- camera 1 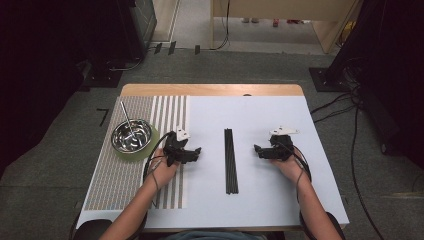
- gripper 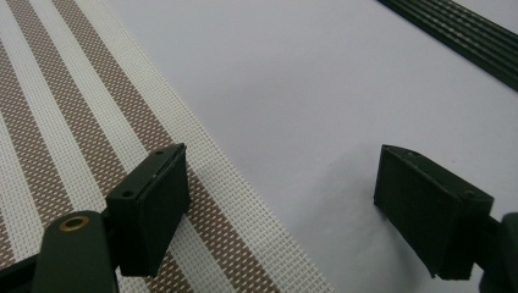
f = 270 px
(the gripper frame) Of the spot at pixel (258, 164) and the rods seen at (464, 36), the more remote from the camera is the rods seen at (464, 36).
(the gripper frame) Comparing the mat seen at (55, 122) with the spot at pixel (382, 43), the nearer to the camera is the mat seen at (55, 122).
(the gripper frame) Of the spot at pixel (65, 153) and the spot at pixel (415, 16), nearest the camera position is the spot at pixel (65, 153).
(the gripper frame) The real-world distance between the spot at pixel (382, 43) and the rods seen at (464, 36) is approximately 4 cm.
